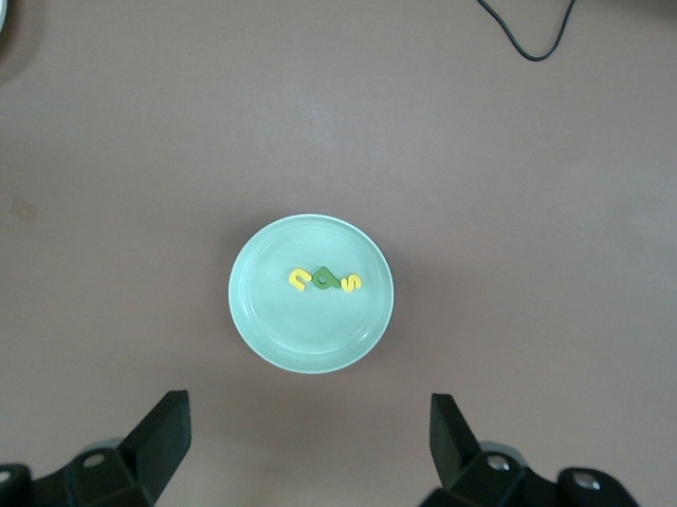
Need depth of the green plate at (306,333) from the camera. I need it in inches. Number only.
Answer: 20.4
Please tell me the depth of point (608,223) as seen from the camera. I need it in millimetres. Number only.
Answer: 505
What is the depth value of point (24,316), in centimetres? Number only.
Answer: 51.7
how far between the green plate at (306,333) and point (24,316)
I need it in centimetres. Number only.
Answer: 36.0
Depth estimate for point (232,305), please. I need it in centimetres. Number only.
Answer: 49.1
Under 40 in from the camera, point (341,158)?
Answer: yes
